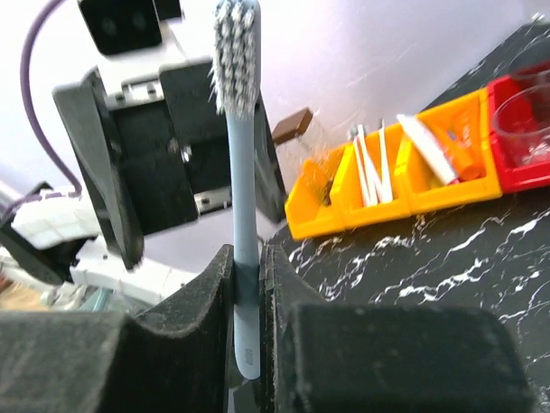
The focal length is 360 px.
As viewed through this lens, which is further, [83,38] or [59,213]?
[83,38]

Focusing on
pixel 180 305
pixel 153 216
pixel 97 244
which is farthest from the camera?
pixel 97 244

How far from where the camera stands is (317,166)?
744 mm

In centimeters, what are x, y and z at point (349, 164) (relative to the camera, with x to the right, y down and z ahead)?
(13.3, -7.5, 64.5)

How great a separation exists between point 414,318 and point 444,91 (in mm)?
833

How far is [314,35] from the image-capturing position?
0.684 m

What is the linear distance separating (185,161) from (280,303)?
0.172m

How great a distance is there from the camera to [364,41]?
70.5cm

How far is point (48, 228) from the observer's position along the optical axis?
0.427 metres

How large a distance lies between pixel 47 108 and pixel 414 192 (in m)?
0.663

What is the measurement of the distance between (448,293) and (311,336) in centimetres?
46.4

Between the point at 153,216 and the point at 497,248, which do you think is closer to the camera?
the point at 153,216

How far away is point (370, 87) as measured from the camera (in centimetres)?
74.5

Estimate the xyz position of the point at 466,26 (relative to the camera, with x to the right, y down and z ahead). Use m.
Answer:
(0.392, -0.368, 0.729)

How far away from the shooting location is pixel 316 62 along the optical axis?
70.6 cm

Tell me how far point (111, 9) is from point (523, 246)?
467 millimetres

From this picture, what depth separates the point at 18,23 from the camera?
59.8 cm

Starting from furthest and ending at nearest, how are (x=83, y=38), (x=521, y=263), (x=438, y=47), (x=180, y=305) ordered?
(x=438, y=47) → (x=83, y=38) → (x=521, y=263) → (x=180, y=305)

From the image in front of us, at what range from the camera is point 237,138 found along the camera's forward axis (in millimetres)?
107

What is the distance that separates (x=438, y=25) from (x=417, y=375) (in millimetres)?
847

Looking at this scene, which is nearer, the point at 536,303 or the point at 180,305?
the point at 180,305

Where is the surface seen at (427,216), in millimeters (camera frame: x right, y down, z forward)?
(233, 15, 544)

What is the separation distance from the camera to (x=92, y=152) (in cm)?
19.3
